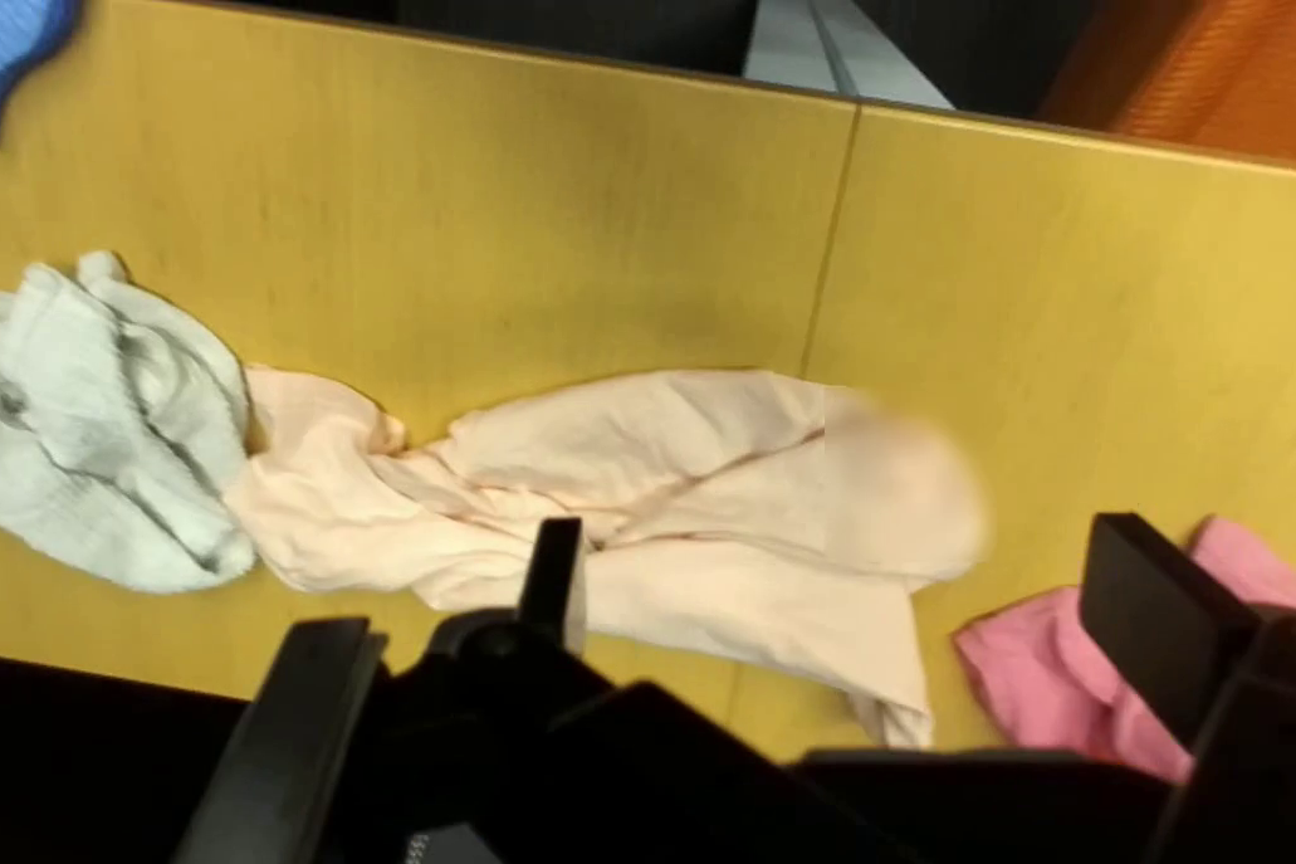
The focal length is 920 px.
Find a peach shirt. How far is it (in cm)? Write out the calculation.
Pixel: (689, 467)
Edge pixels: (257, 406), (934, 583)
Size in the image = sqrt((934 - 257)^2 + (583 - 406)^2) = 700 px
True size ≈ 39.5 cm
Depth = focal length * true size / size in the image = 920 * 39.5 / 700 = 51.9 cm
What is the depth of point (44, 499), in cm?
50.7
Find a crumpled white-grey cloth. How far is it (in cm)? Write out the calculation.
Pixel: (78, 429)
Edge pixels: (15, 533), (155, 297)
Size in the image = sqrt((155 - 15)^2 + (533 - 297)^2) = 274 px
True size ≈ 15.3 cm
Depth = focal length * true size / size in the image = 920 * 15.3 / 274 = 51.4 cm
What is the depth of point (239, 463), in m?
0.54
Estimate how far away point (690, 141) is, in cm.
43.6
